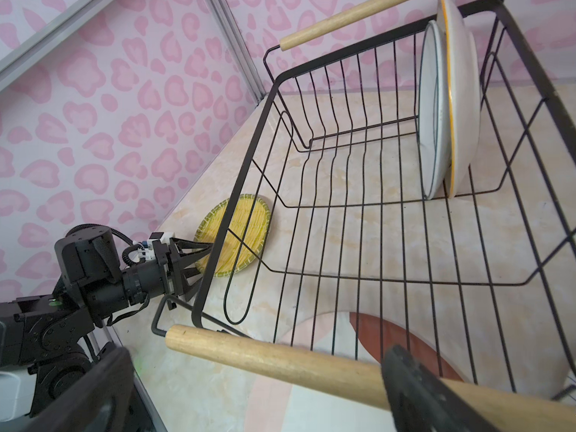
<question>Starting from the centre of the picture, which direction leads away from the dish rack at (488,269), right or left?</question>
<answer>left</answer>
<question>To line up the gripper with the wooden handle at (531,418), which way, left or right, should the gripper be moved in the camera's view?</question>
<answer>right</answer>
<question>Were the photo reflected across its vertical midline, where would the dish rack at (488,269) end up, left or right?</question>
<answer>left</answer>
